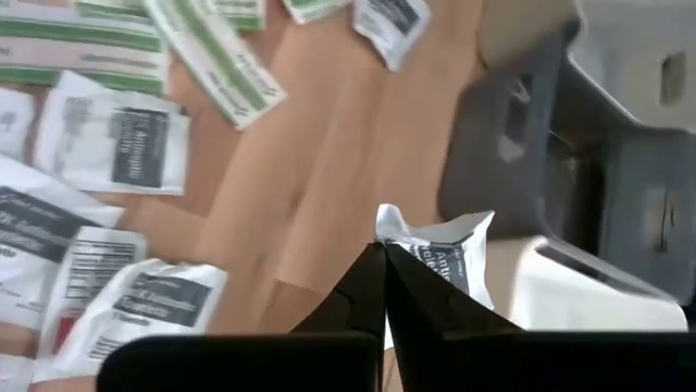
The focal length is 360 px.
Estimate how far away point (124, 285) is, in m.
0.152
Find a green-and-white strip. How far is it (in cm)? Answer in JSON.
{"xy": [237, 82], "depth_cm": 18.4}
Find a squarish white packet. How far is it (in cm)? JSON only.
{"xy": [47, 210], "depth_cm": 14.0}
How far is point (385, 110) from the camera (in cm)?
23.1
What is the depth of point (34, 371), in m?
0.136
